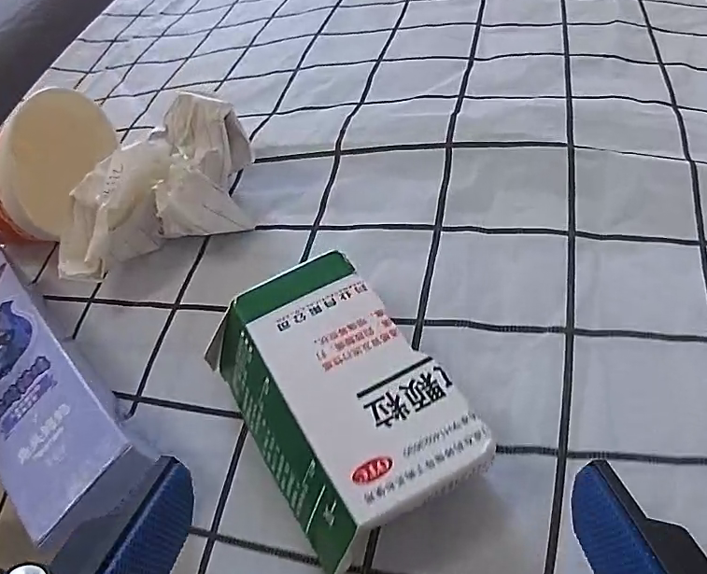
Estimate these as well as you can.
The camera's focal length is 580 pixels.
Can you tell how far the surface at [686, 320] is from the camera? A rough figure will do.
15 cm

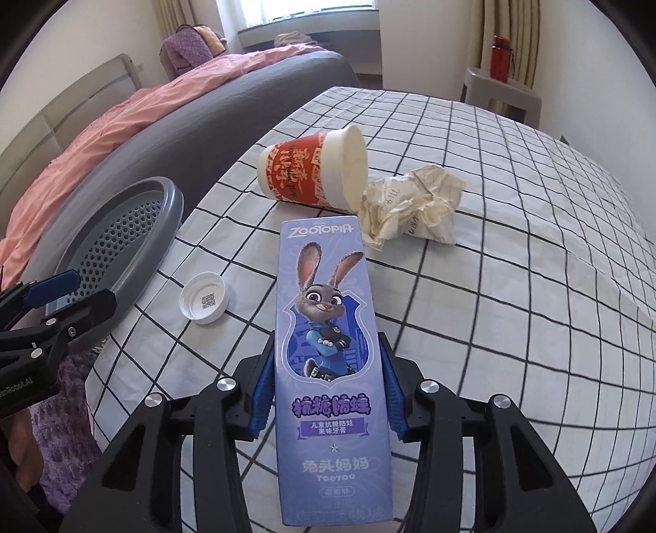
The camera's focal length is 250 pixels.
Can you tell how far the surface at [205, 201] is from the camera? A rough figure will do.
24 cm

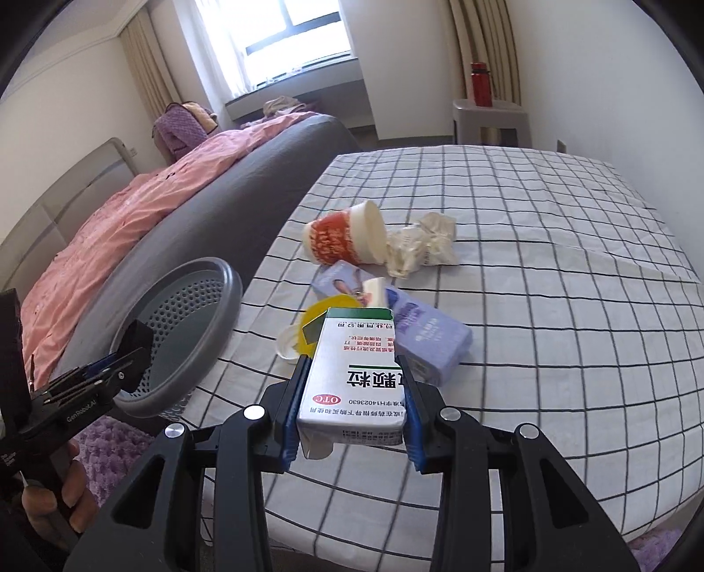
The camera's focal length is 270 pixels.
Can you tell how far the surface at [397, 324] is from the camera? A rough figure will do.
21 cm

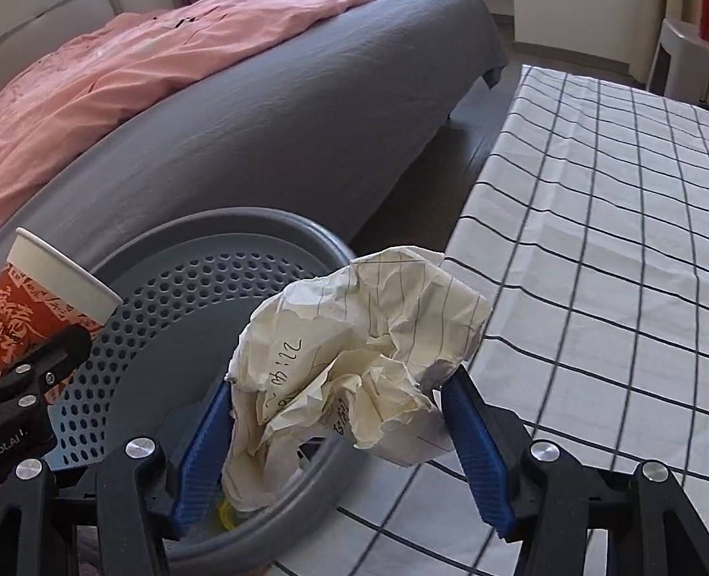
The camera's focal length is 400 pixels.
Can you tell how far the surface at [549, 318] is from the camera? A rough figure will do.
22 cm

